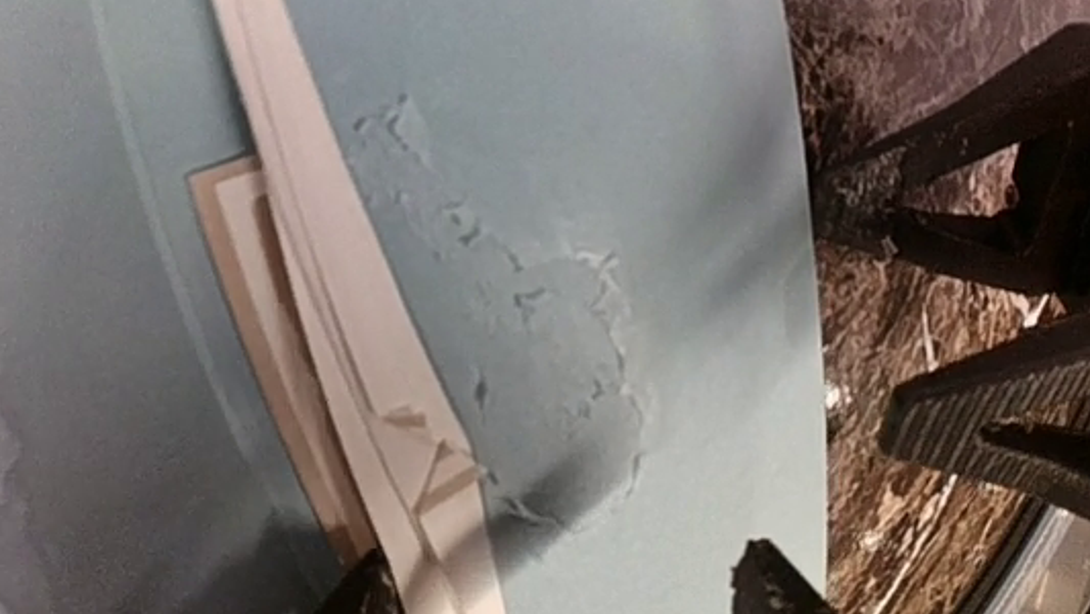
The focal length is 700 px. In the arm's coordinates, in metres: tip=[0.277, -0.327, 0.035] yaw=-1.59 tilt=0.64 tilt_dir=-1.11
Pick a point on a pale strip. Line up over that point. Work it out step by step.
Pale strip: at (375, 369)
Spot straight below the gripper: (511, 525)
Gap right in the image ≈ -0.020 m
Gap up in the image ≈ 0.033 m
Image right, in the arm's axes = (cos(yaw), sin(yaw)) = (cos(-1.59), sin(-1.59)) = (-0.019, -1.000)
Image up, in the arm's axes = (-sin(yaw), cos(yaw)) = (1.000, -0.019)
Move = gap right × image right + gap up × image up = -0.020 × (-0.019, -1.000) + 0.033 × (1.000, -0.019) = (0.033, 0.019) m
Target = tip + move = (0.277, -0.327) + (0.033, 0.019) = (0.310, -0.308) m
Length of the move = √(0.033² + 0.019²) = 0.038 m
Lined up before moving (within 0.02 m)? 0.038 ≥ 0.02, so no
